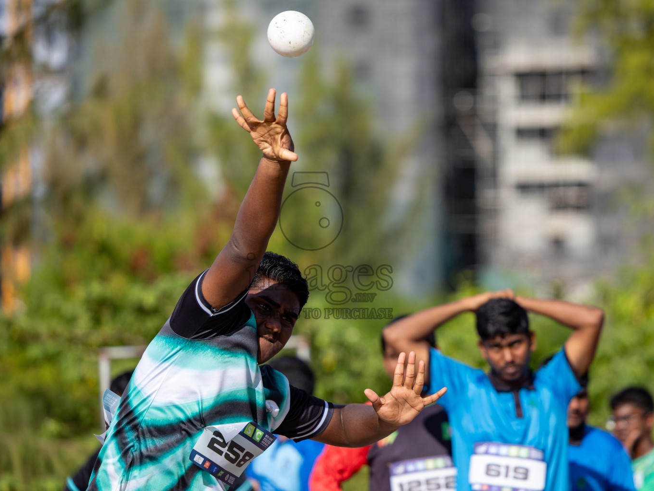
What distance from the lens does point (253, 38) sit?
133ft

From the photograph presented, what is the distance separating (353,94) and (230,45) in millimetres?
4841

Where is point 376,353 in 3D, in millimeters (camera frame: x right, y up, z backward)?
(592, -1296, -17894)

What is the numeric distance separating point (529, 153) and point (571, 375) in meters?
66.3

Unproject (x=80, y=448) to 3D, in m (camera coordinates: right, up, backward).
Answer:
(-2.37, -1.95, -14.32)

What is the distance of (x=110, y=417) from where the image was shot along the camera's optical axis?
4.57m

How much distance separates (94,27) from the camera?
2034 centimetres

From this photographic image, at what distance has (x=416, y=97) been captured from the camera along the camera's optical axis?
193ft

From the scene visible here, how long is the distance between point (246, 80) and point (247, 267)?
1372 inches

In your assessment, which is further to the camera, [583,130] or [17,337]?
[583,130]

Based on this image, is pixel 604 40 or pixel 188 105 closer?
pixel 604 40

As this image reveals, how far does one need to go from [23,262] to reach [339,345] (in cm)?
1901

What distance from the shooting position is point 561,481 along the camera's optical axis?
6357 mm

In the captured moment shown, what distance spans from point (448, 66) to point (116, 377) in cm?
5249

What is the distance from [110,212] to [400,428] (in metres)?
23.2

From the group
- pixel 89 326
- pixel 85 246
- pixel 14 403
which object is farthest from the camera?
pixel 85 246

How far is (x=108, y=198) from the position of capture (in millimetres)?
34505

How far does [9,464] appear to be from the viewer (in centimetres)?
1351

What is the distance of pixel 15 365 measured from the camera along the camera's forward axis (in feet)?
61.1

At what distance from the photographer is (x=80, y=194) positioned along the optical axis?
21.3 metres

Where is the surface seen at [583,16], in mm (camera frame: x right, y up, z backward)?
(4362, 3886, -25352)

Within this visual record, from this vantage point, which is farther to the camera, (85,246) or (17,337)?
(85,246)

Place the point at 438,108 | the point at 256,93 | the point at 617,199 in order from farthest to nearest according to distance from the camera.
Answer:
the point at 438,108 > the point at 256,93 > the point at 617,199
